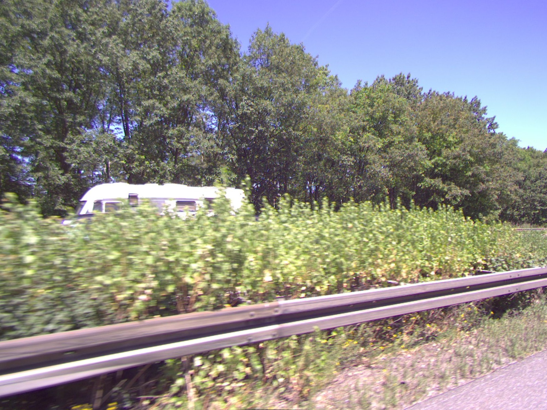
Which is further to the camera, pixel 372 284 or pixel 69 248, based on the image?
pixel 372 284

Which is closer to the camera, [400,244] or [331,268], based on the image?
[331,268]

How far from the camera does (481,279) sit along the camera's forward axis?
4370 millimetres

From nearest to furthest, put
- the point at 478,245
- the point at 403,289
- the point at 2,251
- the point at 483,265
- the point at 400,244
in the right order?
the point at 2,251 → the point at 403,289 → the point at 400,244 → the point at 483,265 → the point at 478,245

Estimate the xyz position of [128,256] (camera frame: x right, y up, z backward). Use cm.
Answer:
(-110, -38, -254)

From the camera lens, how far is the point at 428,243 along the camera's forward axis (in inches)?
185

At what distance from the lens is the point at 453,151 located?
4091 centimetres

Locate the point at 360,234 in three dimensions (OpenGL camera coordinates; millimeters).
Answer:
(998, -330, -3846)

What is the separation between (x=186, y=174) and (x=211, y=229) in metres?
30.5

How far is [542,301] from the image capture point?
547cm

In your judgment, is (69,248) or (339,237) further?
(339,237)

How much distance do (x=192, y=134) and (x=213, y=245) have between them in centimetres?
2549

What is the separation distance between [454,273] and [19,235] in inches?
190

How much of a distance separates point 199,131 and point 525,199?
190 ft

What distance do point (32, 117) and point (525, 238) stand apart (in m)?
25.7

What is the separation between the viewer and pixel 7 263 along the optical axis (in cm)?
210

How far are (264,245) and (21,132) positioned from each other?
79.6 ft

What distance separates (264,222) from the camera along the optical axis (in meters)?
2.88

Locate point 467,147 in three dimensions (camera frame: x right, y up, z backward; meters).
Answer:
(23.79, 6.85, -41.47)

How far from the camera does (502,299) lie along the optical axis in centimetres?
514

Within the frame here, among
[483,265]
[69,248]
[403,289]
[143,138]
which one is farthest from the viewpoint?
[143,138]

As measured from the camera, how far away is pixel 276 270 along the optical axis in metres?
2.91

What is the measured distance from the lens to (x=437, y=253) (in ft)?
15.0
